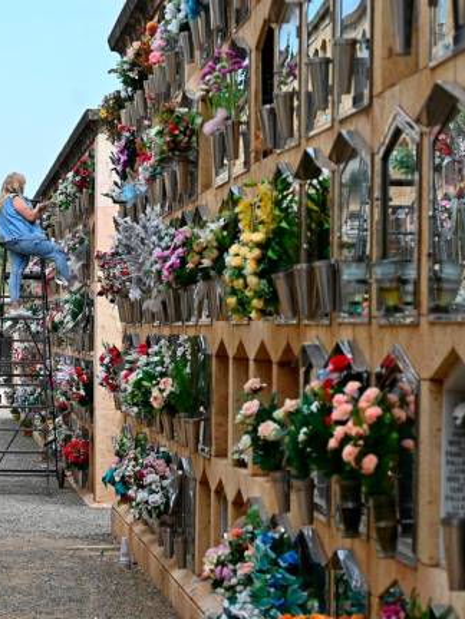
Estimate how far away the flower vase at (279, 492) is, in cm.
760.5
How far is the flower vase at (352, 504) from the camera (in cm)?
641.8
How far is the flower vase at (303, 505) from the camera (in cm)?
726.6
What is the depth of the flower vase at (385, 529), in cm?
623.0
